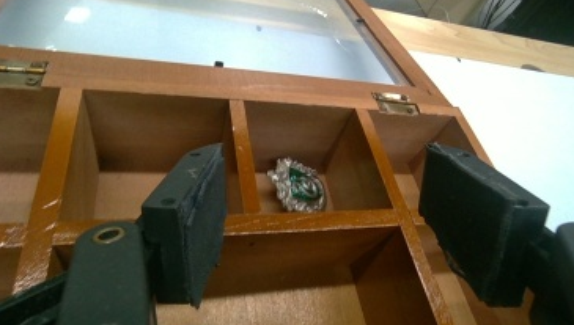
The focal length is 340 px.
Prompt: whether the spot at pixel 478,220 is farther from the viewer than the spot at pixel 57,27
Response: No.

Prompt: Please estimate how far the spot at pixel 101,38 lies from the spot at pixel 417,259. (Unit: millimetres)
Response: They're about 219 mm apart.

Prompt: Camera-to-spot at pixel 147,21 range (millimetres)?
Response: Its depth is about 235 mm.

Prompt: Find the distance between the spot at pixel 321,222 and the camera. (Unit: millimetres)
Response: The spot at pixel 321,222 sits about 127 mm away.

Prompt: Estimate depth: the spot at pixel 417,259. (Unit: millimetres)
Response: Somewhere near 129 mm.

